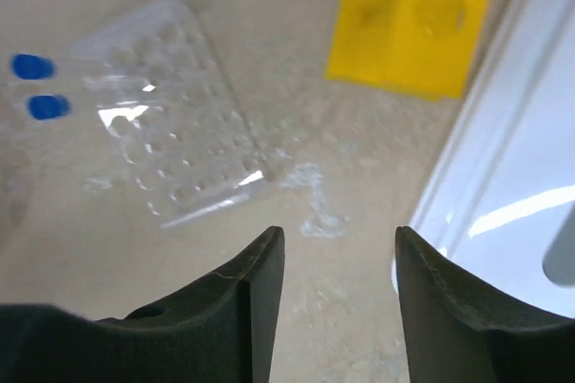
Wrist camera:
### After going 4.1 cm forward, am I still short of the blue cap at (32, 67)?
Yes

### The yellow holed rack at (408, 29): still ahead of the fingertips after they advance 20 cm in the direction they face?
No

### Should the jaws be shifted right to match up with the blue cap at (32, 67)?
No

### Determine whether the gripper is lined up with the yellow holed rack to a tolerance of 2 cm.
No

